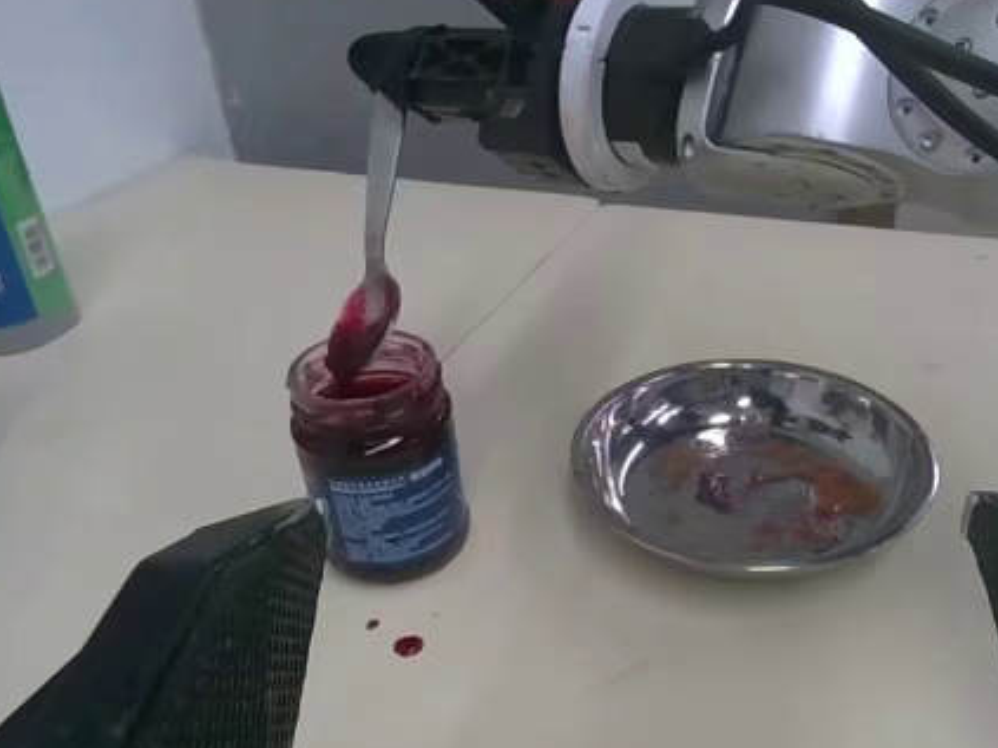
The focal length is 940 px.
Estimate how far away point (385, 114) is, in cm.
31.2
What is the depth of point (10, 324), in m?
0.498
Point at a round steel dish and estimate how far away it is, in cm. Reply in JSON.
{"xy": [739, 468], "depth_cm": 38.7}
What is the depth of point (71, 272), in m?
0.597
